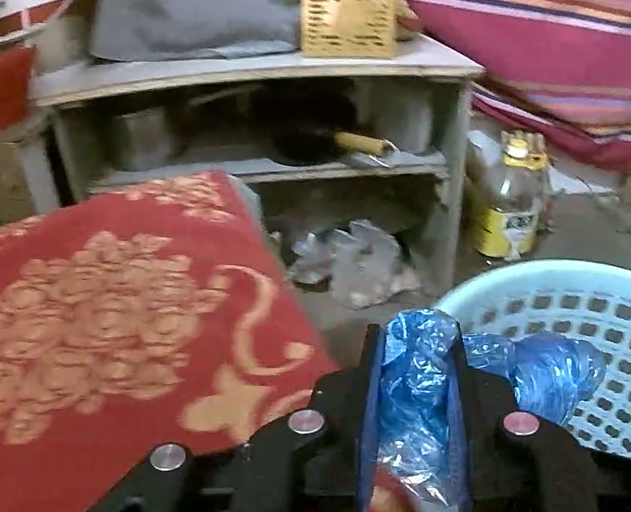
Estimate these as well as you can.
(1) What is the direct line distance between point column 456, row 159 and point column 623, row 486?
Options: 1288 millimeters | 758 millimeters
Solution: 758 millimeters
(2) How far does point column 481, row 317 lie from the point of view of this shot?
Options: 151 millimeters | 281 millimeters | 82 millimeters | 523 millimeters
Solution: 281 millimeters
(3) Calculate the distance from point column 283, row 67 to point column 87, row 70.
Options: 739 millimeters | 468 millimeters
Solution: 468 millimeters
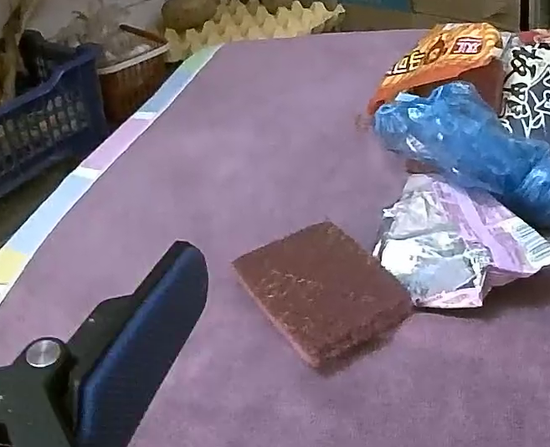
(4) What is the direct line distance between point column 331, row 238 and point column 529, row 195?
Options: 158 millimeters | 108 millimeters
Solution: 108 millimeters
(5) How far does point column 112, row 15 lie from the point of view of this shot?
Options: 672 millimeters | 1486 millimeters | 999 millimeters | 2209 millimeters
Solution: 672 millimeters
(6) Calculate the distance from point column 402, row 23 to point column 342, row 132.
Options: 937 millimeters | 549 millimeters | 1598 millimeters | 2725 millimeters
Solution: 549 millimeters
